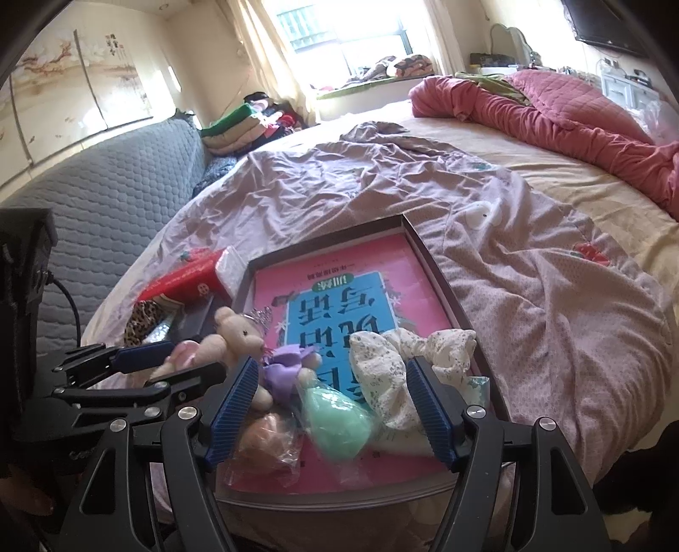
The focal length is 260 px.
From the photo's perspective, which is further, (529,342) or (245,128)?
(245,128)

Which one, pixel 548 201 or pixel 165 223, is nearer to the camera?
pixel 548 201

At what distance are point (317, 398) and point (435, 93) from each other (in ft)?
3.711

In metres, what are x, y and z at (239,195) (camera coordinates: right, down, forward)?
(-0.272, -0.273, 0.680)

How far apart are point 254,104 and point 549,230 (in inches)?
95.30

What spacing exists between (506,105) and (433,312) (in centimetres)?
80.7

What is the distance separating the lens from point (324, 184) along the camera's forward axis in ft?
1.892

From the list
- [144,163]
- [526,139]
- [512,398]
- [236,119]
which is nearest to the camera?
[512,398]

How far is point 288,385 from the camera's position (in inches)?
7.14

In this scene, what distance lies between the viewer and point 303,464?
16.6 centimetres

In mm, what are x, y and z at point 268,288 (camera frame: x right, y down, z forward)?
(-88, -2, 340)

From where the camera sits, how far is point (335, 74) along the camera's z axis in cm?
255.9

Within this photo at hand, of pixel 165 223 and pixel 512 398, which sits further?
pixel 165 223

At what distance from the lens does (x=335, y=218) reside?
39.7 centimetres

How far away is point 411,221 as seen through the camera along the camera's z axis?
1.165ft

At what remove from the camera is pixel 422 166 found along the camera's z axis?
0.470 meters

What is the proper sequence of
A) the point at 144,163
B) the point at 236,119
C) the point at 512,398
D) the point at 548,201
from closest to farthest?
1. the point at 512,398
2. the point at 548,201
3. the point at 144,163
4. the point at 236,119

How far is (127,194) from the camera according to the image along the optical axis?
812 millimetres

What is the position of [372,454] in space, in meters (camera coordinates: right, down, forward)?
(0.027, 0.116, 0.159)

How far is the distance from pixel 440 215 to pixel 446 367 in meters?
0.276

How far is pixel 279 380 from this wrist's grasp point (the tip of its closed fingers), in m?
0.076

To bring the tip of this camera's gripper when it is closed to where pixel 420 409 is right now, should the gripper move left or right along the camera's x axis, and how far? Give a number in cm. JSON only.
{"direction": "right", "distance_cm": 3.4}

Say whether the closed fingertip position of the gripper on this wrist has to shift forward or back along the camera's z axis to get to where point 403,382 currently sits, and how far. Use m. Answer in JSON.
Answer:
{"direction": "forward", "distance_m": 0.021}

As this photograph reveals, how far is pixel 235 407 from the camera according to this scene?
0.284ft

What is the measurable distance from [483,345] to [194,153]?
6.070 ft

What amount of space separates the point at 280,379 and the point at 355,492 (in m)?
0.101

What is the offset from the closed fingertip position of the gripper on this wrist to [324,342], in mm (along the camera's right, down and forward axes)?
(-11, 14, 123)
